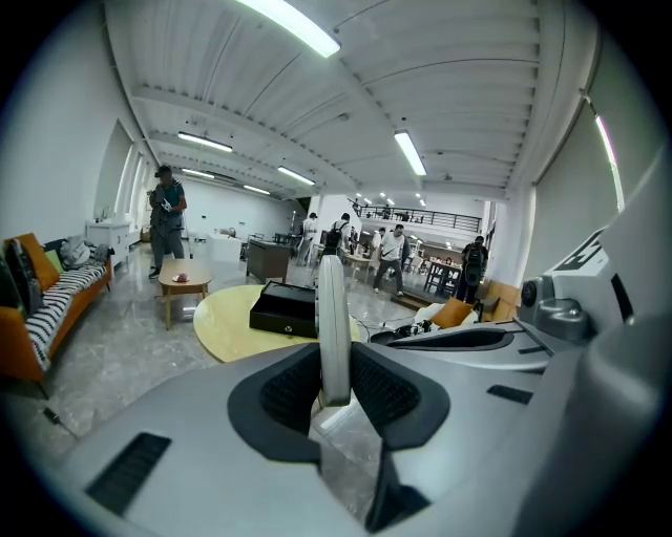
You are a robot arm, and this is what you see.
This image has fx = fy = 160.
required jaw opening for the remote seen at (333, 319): 21 millimetres.
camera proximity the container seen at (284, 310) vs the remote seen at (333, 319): The remote.
